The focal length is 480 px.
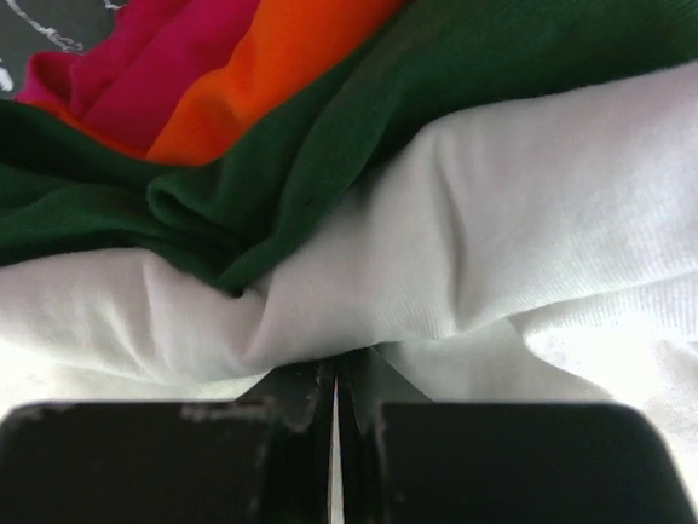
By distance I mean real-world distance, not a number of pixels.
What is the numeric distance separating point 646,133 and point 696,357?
0.06m

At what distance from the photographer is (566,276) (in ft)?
0.27

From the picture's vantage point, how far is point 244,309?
107 millimetres

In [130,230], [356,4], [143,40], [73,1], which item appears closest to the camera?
[356,4]

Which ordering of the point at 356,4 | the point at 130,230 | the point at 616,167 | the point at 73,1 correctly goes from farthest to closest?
the point at 73,1 → the point at 130,230 → the point at 356,4 → the point at 616,167

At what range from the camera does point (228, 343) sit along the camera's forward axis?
0.10 meters

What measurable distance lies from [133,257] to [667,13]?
0.12m

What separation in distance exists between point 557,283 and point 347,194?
45 millimetres

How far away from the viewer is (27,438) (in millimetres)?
32

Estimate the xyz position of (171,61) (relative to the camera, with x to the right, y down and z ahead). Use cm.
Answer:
(-5.5, -6.2, 14.3)

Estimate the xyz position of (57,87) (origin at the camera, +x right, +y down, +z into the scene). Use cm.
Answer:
(-10.5, -6.3, 16.7)

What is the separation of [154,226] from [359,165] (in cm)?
5.6

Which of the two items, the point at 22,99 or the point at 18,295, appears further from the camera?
the point at 22,99

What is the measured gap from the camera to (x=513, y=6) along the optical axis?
82 mm

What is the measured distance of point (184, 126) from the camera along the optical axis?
126mm

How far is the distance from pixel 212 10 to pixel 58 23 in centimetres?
9.7

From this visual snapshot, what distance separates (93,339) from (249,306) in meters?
0.04

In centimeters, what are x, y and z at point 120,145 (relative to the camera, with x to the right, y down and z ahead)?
(-7.2, -3.6, 14.6)

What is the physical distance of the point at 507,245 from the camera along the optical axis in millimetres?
84

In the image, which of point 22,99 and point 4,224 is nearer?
point 4,224

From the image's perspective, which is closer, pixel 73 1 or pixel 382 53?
pixel 382 53

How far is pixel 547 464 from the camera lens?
32 millimetres

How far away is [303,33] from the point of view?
0.10 m
